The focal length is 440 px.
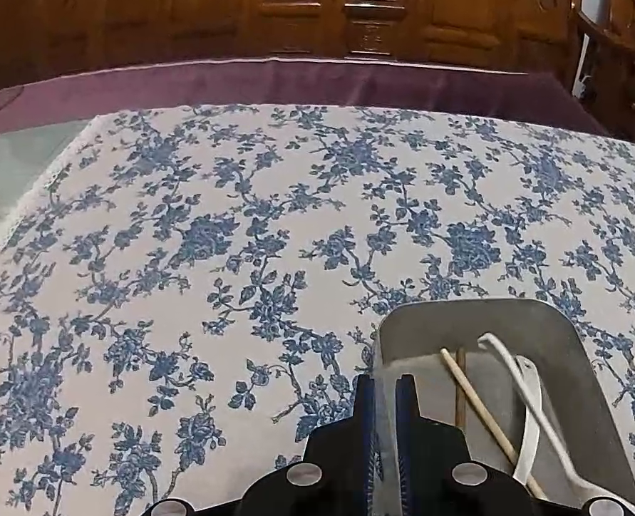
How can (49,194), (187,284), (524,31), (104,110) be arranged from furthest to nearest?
1. (524,31)
2. (104,110)
3. (49,194)
4. (187,284)

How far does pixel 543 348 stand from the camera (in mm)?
255

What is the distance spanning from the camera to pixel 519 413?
0.795ft

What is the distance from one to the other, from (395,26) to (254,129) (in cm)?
75.9

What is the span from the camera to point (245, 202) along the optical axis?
1.340 feet

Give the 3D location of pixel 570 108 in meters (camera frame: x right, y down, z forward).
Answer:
(0.609, -0.382, 0.907)

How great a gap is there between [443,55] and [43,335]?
1.13 meters

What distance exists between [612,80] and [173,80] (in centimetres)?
105.7

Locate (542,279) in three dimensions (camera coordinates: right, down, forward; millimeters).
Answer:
(187, 17, 331)

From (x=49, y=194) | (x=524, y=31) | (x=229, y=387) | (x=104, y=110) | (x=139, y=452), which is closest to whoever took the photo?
(x=139, y=452)

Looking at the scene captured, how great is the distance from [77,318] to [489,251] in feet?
1.13

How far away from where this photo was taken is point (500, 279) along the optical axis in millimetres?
332

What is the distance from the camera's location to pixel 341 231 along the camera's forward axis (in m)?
0.37

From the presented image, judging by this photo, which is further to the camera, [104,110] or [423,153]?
[104,110]

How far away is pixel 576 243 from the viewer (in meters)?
0.37

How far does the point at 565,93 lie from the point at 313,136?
0.86 metres

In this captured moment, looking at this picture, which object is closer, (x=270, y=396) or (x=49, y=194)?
(x=270, y=396)

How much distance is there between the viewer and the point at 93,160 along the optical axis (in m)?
0.48

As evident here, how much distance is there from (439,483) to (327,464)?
23 mm

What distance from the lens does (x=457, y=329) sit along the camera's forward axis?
0.26 m

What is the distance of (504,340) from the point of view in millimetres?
265

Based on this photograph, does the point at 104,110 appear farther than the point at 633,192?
Yes

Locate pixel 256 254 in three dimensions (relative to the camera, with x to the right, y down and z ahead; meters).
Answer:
(-0.049, -0.003, 0.355)
